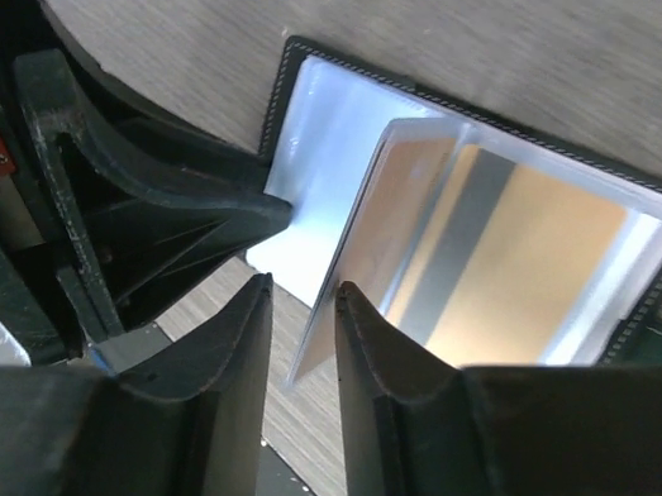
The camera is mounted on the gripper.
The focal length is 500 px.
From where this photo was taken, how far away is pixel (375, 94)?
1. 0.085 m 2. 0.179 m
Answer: 2. 0.179 m
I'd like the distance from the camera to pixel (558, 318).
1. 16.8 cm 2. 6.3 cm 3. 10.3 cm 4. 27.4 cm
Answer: 1. 16.8 cm
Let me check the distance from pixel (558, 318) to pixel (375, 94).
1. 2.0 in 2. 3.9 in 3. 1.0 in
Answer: 2. 3.9 in
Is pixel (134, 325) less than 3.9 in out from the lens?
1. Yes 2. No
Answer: 2. No
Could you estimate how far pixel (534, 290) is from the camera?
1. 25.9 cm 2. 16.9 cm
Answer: 2. 16.9 cm
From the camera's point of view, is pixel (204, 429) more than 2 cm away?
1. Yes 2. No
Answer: 1. Yes
